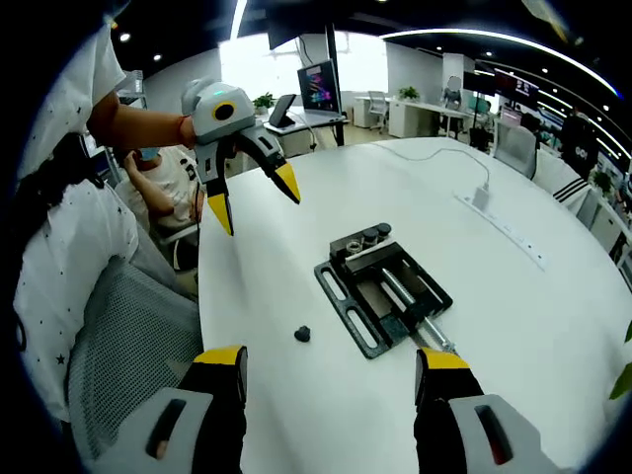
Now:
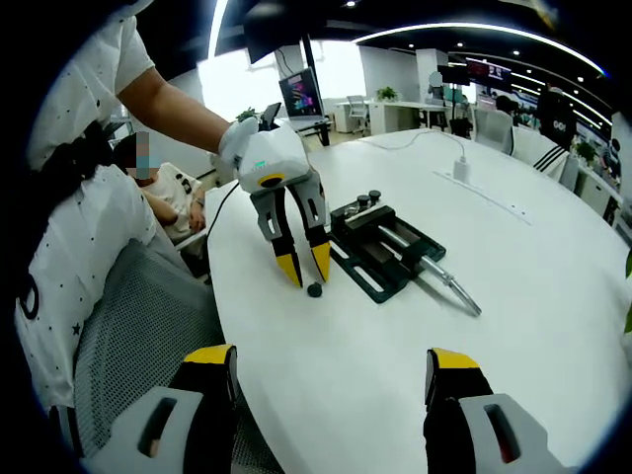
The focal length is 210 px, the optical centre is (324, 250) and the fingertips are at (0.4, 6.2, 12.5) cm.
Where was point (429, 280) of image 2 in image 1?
[428, 341]
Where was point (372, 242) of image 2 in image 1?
[373, 283]
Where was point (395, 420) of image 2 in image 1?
out of view
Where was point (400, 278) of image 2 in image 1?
[396, 337]
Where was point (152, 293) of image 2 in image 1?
[134, 316]
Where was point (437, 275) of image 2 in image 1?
[438, 341]
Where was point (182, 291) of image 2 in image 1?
[166, 310]
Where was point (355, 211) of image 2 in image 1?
[359, 248]
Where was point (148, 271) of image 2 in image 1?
[130, 291]
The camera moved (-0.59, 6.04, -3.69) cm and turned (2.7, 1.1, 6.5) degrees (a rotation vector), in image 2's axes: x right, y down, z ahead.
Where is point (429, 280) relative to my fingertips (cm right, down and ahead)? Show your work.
Same point in image 1: (428, 341)
Lens distortion: too large to triangulate
Depth by eye ≈ 24.9 cm
Right of the camera ≈ 13.7 cm
Down from the camera ≈ 4.0 cm
From the fingertips = (right, down, depth) - fingertips = (13.7, 4.0, 24.9) - (0.4, 6.2, 12.5) = (13.3, -2.2, 12.4) cm
Between the fingers? no
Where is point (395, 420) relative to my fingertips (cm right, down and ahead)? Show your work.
Same point in image 1: out of view, so can't triangulate
Depth by eye ≈ 13.7 cm
Right of the camera ≈ 6.5 cm
Down from the camera ≈ 15.5 cm
From the fingertips = (right, down, depth) - fingertips = (6.5, 15.5, 13.7) - (0.4, 6.2, 12.5) = (6.1, 9.3, 1.2) cm
Between the fingers? no
